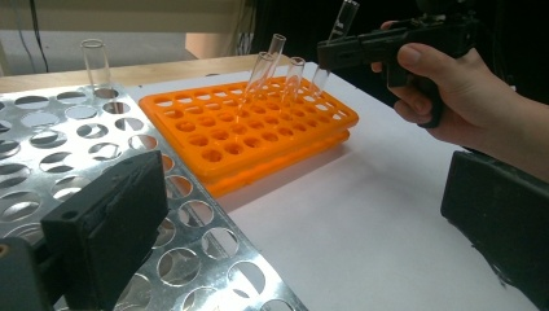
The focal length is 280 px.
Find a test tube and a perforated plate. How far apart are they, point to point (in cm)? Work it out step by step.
Test tube: pixel (92, 46), depth ≈ 19.9 cm
Perforated plate: pixel (71, 132), depth ≈ 18.0 cm
Difference across the image ≈ 6.3 cm
Depth difference = 19.9 - 18.0 = 1.9 cm
Total distance = √(difference across the image² + depth difference²) = √(6.3² + 1.9²) = 6.6 cm
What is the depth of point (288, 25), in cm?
141.2
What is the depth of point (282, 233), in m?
0.25
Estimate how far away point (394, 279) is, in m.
0.24
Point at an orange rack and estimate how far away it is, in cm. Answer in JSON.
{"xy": [237, 139], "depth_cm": 26.3}
